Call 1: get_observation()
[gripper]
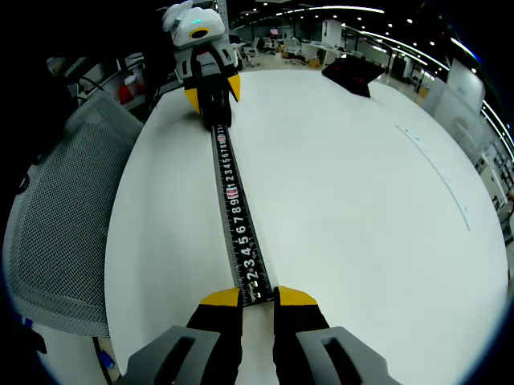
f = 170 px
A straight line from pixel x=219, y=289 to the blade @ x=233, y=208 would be 7.5 cm long.
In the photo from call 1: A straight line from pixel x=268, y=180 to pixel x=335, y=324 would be 15.9 cm long.
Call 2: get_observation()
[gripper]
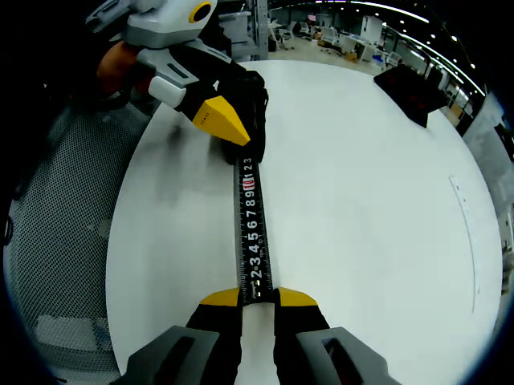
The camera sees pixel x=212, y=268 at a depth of 13.6 cm.
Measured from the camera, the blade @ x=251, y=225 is 12.5 cm away.
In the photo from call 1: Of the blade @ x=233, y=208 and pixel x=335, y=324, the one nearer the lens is pixel x=335, y=324.
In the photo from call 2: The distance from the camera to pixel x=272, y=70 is 32.8 cm.
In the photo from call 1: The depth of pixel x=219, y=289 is 12.5 cm.
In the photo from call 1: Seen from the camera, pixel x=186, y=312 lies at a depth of 11.3 cm.
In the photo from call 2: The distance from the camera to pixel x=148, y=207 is 16.6 cm.
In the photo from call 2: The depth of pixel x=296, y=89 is 27.1 cm.
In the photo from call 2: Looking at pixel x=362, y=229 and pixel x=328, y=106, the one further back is pixel x=328, y=106.
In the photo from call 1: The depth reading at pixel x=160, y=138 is 26.2 cm.
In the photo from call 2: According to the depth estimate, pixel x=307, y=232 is 14.8 cm from the camera.
